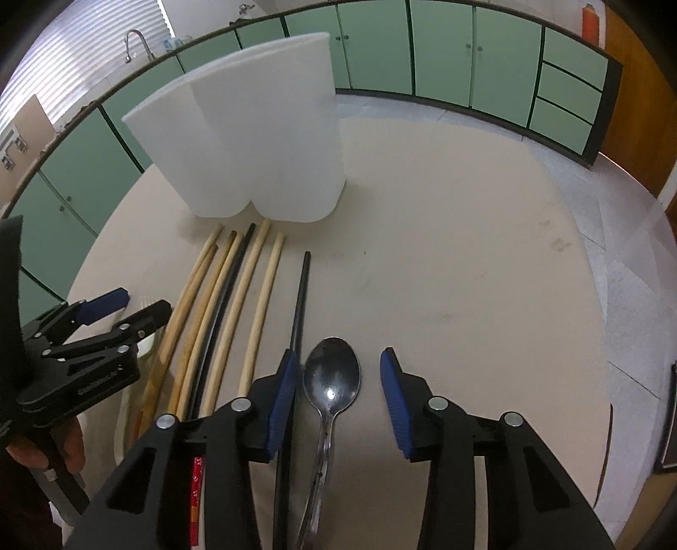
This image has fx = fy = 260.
Question: Which sits closer to the camera, the metal spoon seen at (332, 380) or point (433, 216), in this frame?
Answer: Closer: the metal spoon seen at (332, 380)

Question: If you stretched a string from point (353, 328) straight to point (252, 265), how long would it be in m?
Answer: Somewhere around 0.081 meters.

Question: Estimate how far from the lens point (353, 328) is. Give it in m.
Answer: Looks like 0.136 meters.

Question: how far apart point (342, 304) and the metal spoon seen at (332, 380)
Give it in m.
Answer: Roughly 0.043 meters.

Question: Camera-to-point (268, 380) range in m?
Answer: Depth: 0.094 meters.

Question: Depth reading at point (252, 265) in m?
Answer: 0.166 meters or so.

